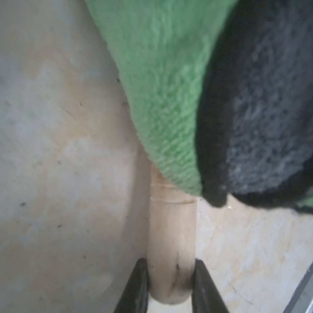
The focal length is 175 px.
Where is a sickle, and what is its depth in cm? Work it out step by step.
Pixel: (171, 238)
Edges: (148, 233), (196, 236)
Apparent span = √((196 - 148)² + (236 - 233)²) = 48 px
True span ≈ 2.2 cm
Depth = focal length × true span / apparent span = 175 × 2.2 / 48 = 8.0 cm
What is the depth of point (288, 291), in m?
0.157
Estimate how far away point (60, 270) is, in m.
0.076
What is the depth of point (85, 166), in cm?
7.7
